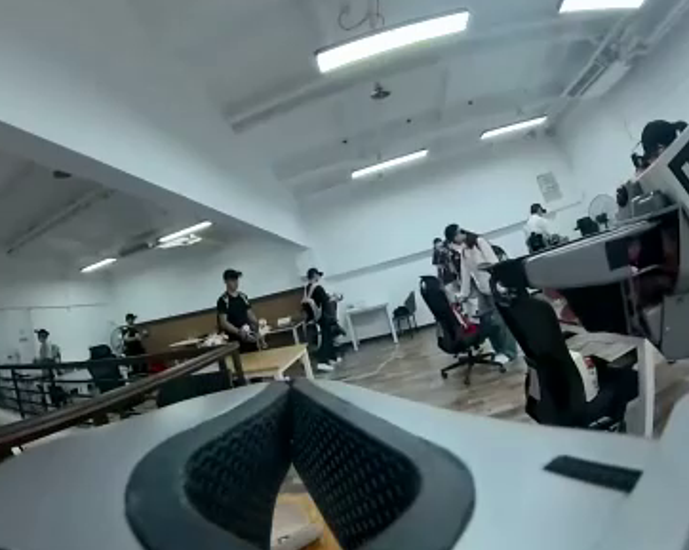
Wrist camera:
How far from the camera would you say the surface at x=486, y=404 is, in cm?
227.0 cm, roughly.
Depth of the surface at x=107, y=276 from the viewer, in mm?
4685 mm, roughly.
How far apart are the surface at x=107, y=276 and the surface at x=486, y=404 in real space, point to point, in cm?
657.7 cm or so.
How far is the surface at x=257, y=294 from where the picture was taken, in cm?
The surface at x=257, y=294 sits about 497.6 cm away.
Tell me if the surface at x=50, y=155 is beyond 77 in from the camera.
No.
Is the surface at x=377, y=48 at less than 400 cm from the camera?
Yes.
